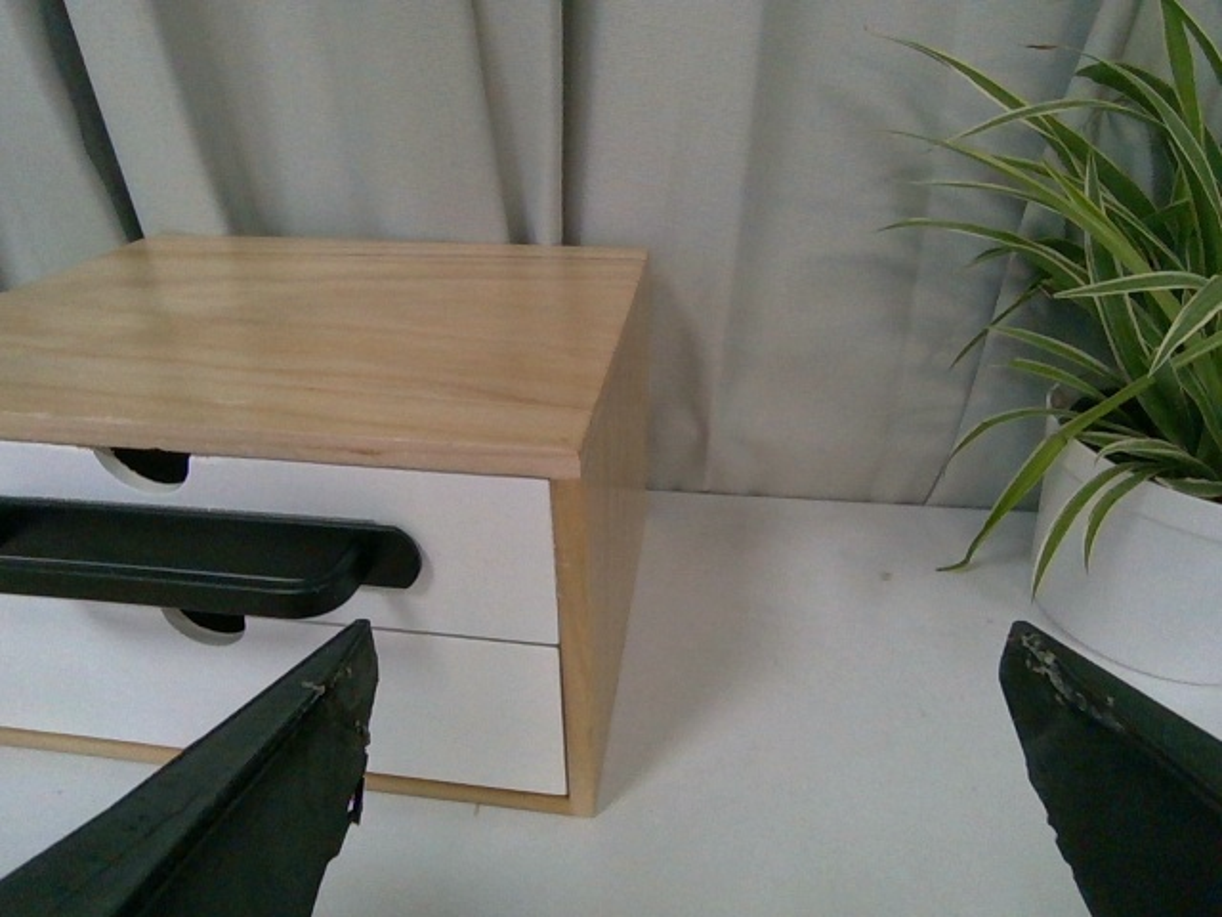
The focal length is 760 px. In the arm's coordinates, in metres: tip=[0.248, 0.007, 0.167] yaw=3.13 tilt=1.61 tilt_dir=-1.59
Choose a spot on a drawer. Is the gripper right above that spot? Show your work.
Drawer: pixel (480, 526)
Going straight down, the gripper lands: below the picture
Error right in the picture ~ -0.058 m
Error up in the picture ~ 0.159 m
Picture right, in the arm's axes = (cos(yaw), sin(yaw)) = (cos(3.13), sin(3.13)) = (-1.000, 0.012)
Picture up, in the arm's axes = (-sin(yaw), cos(yaw)) = (-0.012, -1.000)
Move = error right * picture right + error up * picture up = -0.058 * (-1.000, 0.012) + 0.159 * (-0.012, -1.000) = (0.056, -0.160) m
New position = tip + move = (0.248, 0.007) + (0.056, -0.160) = (0.304, -0.153) m
Length of the move = sqrt(0.056**2 + (-0.160)**2) = 0.170 m
Lined up (within 0.02 m)? 0.170 >= 0.02, so no
